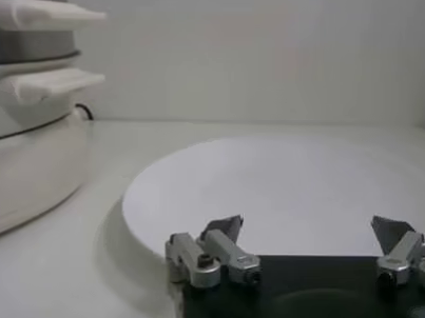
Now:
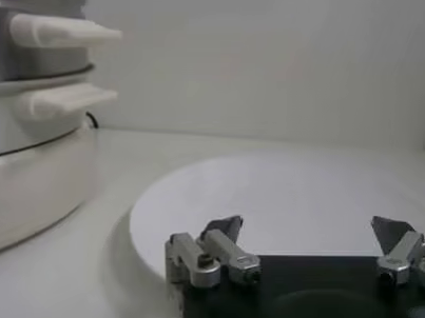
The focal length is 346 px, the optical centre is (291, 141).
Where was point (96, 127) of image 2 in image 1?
[91, 120]
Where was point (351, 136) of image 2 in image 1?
[347, 116]
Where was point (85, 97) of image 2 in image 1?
[73, 81]
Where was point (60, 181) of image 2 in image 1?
[52, 167]
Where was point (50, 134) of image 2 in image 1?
[38, 119]
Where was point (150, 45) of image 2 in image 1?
[140, 33]
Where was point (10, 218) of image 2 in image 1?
[3, 204]
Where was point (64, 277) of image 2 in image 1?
[60, 259]
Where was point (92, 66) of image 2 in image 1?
[78, 52]
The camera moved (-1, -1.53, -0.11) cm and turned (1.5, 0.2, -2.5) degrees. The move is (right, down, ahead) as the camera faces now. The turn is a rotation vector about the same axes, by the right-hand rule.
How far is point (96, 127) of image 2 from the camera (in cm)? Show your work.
In image 1: (91, 120)
Lens distortion: small
Corrected for the turn = (91, 120) rotated by (-1.5, -0.2, 2.5) degrees = (91, 120)
Shift in y = 120 - 127 = -7 px, too small to triangulate
Depth by eye ≈ 65.2 cm
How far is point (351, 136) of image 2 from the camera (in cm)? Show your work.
In image 1: (347, 116)
Lens distortion: small
Corrected for the turn = (347, 116) rotated by (-1.5, -0.2, 2.5) degrees = (347, 128)
Shift in y = 128 - 136 = -8 px, too small to triangulate
Depth by eye ≈ 67.7 cm
